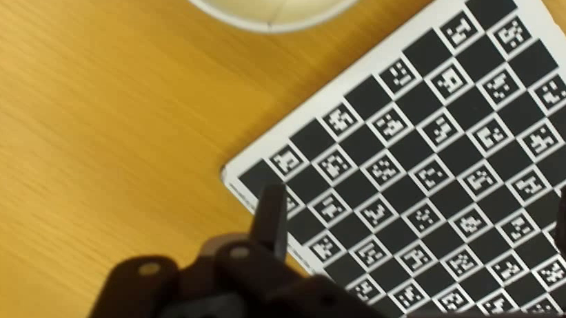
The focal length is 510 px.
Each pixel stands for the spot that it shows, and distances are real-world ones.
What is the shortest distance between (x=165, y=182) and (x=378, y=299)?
0.152 metres

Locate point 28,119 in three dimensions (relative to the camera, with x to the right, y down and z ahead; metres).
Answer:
(-0.148, -0.024, 0.311)

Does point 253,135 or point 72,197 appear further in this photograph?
point 72,197

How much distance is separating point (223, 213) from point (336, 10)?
18.2 centimetres

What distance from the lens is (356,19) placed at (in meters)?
0.276

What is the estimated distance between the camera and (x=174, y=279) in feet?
0.360

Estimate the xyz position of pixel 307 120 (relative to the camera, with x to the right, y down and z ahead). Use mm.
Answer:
(14, -22, 285)

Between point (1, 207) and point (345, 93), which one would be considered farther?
point (1, 207)

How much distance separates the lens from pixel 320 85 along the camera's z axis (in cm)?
29.0

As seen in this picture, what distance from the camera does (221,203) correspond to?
0.318 metres

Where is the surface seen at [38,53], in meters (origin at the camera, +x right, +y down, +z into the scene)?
(-0.137, -0.060, 0.297)

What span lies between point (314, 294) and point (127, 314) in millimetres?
34

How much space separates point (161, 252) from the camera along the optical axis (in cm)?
33.3

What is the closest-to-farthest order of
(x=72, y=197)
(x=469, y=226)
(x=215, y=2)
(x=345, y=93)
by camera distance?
1. (x=215, y=2)
2. (x=345, y=93)
3. (x=469, y=226)
4. (x=72, y=197)

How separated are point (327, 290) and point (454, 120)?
0.204 meters

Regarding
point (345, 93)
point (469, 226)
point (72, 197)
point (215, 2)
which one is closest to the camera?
point (215, 2)

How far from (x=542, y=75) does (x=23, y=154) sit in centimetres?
30.3

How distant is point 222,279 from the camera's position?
0.113 metres

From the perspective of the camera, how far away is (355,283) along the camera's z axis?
1.052ft

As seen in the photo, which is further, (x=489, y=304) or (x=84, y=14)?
(x=489, y=304)

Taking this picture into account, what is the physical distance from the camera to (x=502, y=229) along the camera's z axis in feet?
0.966

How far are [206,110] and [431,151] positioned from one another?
0.132 meters

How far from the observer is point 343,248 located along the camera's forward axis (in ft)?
1.025
